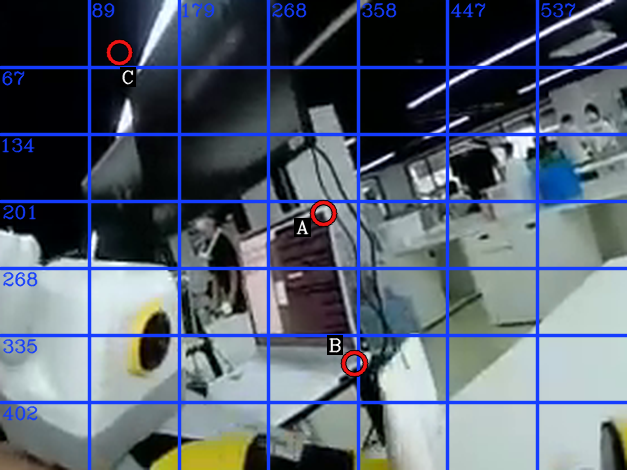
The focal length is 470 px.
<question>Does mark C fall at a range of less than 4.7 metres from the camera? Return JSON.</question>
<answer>{"value": true}</answer>
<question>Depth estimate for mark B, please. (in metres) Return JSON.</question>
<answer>{"value_m": 0.66}</answer>
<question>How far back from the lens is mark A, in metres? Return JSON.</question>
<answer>{"value_m": 0.70}</answer>
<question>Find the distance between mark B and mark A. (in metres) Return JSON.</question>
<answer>{"value_m": 0.22}</answer>
